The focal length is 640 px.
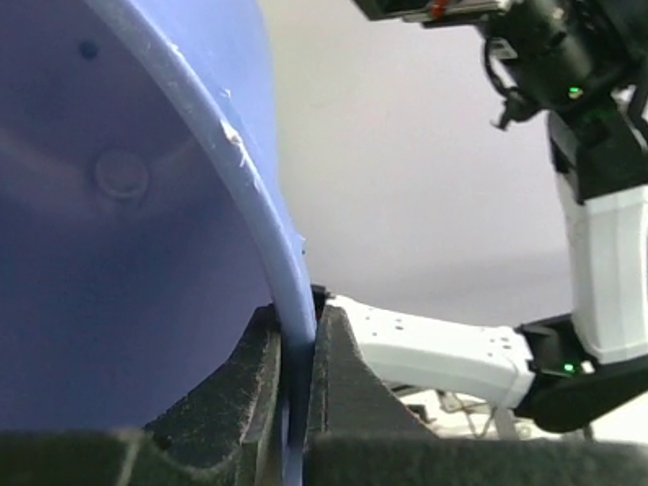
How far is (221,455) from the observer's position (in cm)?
6.8

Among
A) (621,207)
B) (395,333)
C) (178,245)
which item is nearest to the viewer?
(178,245)

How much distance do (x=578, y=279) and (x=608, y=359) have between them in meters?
0.082

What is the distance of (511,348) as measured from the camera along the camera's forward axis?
57.4cm

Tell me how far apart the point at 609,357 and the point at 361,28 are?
452 millimetres

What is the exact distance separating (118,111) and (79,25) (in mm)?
29

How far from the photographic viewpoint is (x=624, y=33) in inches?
15.73

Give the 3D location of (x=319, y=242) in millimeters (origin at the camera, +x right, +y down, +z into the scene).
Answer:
(-7, -1, 882)

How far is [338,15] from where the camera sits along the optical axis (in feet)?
2.432

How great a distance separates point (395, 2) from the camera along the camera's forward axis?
0.396 metres

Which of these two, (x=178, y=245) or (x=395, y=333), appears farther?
(x=395, y=333)

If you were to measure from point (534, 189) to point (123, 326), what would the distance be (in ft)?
2.405

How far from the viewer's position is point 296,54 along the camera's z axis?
763 mm

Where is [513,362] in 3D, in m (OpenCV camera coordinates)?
(0.167, 0.106, 0.562)

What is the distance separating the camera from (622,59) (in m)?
0.415

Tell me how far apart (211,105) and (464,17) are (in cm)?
31.0

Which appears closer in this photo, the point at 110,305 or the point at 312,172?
the point at 110,305

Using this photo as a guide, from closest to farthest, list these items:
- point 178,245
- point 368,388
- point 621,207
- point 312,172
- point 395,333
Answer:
point 368,388
point 178,245
point 621,207
point 395,333
point 312,172

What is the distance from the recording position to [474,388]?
0.567m

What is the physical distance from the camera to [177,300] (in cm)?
19.9

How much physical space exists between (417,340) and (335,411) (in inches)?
19.02

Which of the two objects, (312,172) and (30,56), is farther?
(312,172)

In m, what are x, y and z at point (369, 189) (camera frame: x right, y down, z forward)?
(0.060, -0.070, 0.846)
